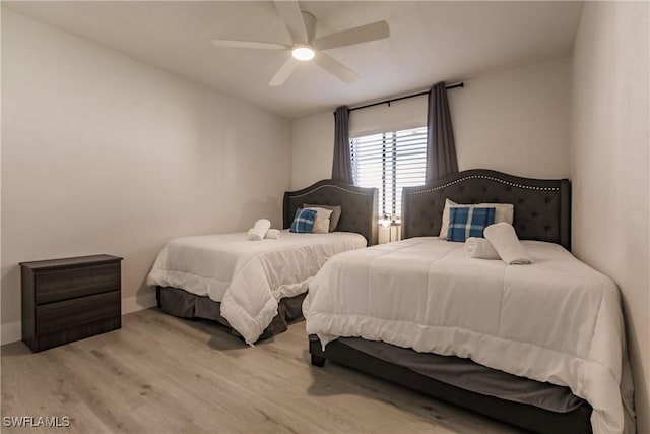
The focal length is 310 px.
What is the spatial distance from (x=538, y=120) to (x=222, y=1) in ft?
10.0

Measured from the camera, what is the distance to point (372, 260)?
6.02 ft

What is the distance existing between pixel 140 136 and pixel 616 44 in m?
3.67

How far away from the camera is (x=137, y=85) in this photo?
3.12 meters

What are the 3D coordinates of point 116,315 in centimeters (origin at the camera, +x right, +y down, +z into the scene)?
(-180, 85, 265)

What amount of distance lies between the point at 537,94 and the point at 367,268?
8.96 ft

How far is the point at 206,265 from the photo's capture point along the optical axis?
271cm

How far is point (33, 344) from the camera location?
2.22 meters

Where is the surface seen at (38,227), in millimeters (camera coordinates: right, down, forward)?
(-2312, 82, 2482)

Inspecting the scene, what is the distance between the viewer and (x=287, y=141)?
4.99 metres

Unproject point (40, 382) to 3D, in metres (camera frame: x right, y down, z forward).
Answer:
(-1.69, 0.98, 1.83)

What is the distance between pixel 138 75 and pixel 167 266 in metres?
1.95

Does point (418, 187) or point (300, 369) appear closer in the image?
point (300, 369)

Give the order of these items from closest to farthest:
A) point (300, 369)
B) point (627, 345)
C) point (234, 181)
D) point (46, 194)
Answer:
point (627, 345) → point (300, 369) → point (46, 194) → point (234, 181)

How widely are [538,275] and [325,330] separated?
1157mm

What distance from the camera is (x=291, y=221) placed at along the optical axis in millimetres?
4672

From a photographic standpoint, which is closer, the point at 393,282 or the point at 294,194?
the point at 393,282

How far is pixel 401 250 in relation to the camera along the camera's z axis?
221 cm

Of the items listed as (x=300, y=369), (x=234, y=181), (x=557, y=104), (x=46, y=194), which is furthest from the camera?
(x=234, y=181)

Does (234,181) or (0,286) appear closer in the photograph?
(0,286)

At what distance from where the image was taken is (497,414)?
1.43 metres

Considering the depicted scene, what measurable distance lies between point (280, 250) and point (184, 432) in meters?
1.49

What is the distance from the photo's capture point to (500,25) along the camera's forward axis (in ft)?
8.05
